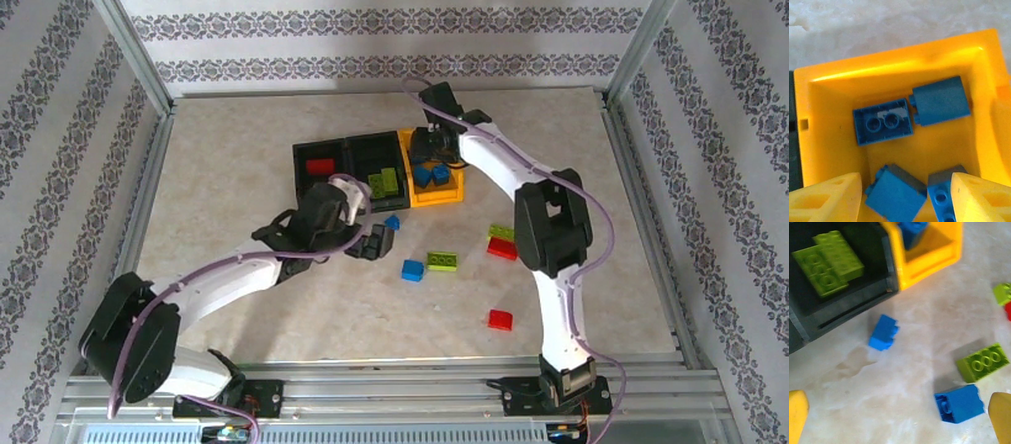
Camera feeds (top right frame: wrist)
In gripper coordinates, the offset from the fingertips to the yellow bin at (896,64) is 0.6 cm left, 5.2 cm up and 3.5 cm forward.
